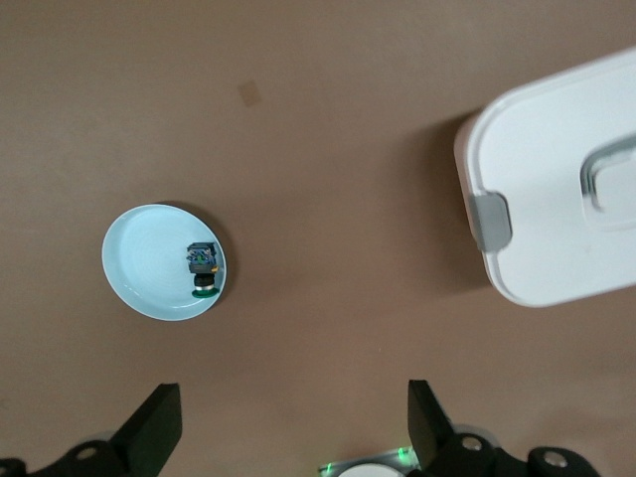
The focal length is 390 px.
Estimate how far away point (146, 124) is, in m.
0.527
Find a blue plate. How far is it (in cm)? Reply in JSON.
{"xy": [144, 264], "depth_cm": 58.6}
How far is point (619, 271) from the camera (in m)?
0.411
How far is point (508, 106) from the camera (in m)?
0.366
